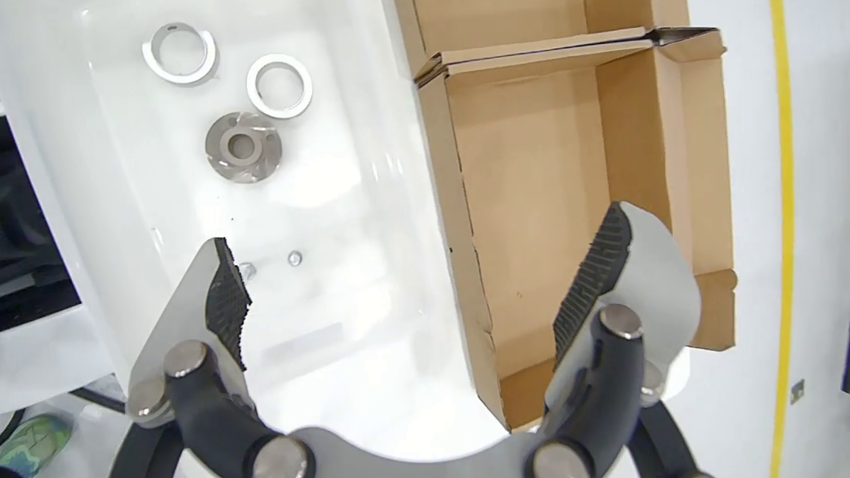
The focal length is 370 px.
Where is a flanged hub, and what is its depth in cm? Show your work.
Position in the image: (241, 145)
Endpoints: (243, 112), (243, 183)
Apparent size = 183 − 112 = 71 px
Real size ≈ 5.5 cm
Depth = focal length × real size ÷ apparent size = 370 × 5.5 ÷ 71 = 28.7 cm
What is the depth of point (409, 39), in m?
0.302
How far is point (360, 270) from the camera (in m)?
0.342
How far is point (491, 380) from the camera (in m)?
0.334
